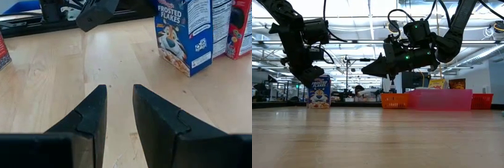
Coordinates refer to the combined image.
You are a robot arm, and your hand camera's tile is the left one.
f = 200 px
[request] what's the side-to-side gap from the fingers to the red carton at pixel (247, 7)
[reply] right 18.6 centimetres
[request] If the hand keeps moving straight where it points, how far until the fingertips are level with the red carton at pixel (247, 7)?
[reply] around 17.6 centimetres
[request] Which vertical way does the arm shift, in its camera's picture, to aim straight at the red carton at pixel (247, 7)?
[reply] up
